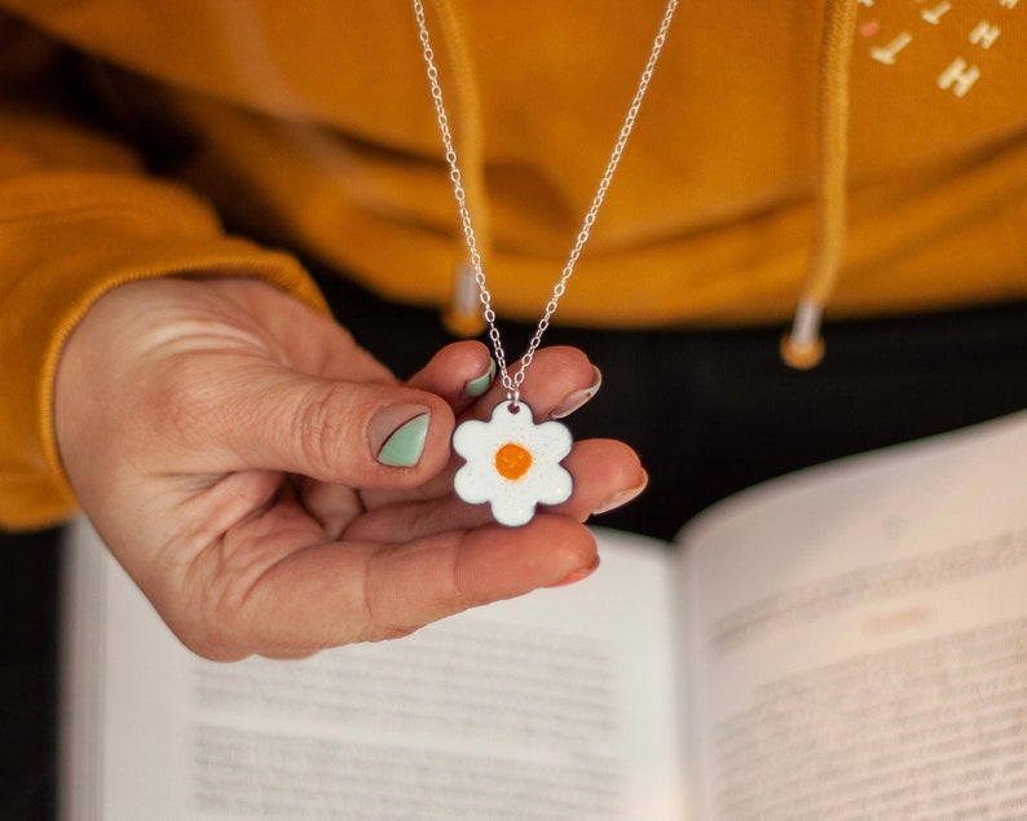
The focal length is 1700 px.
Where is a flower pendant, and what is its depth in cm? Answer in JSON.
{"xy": [512, 463], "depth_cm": 27.2}
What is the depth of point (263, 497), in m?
0.297
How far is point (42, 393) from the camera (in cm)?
30.6
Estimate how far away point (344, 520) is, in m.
0.302
